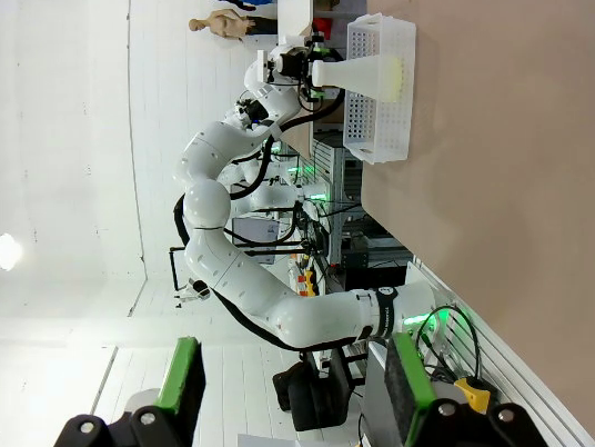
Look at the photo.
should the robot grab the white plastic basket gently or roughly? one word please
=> gently
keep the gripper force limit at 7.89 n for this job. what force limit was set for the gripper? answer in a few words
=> 7.89 n
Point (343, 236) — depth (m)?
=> 2.18
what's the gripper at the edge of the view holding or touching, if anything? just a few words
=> nothing at all
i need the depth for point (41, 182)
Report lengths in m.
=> 4.61
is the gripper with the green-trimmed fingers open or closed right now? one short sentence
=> the gripper is open.
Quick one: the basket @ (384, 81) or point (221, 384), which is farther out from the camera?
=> point (221, 384)
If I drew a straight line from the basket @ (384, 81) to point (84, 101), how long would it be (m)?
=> 4.83
